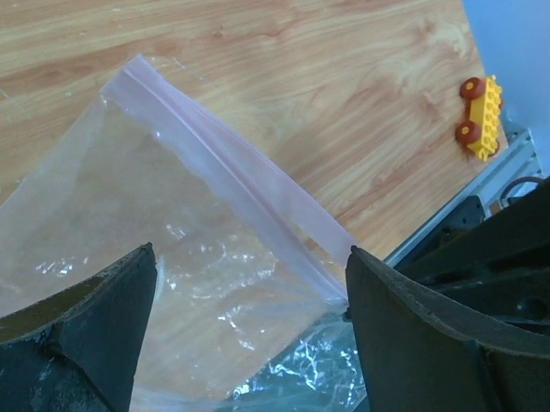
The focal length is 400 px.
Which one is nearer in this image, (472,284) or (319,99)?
(472,284)

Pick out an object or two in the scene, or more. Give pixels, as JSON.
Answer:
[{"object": "zipper", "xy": [225, 168]}]

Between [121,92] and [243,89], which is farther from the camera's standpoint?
[243,89]

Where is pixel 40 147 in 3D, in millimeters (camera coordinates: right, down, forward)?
(-149, -37, 248)

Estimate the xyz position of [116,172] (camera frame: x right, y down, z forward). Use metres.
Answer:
(-0.110, -0.023, 0.274)

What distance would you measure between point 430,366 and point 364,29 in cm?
43.0

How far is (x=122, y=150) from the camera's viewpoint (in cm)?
27.9

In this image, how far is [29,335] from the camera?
6.7 centimetres

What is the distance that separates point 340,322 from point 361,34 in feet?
0.989

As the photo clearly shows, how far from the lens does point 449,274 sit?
168 millimetres

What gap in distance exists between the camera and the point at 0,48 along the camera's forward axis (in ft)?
0.784

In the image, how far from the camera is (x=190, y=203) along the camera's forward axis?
1.004 feet

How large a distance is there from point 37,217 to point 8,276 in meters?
0.039

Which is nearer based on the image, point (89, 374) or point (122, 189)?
point (89, 374)

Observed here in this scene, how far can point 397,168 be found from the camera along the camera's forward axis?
454 mm

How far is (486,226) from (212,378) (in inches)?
9.07

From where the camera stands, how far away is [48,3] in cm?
25.7

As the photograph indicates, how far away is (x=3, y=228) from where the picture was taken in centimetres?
23.2
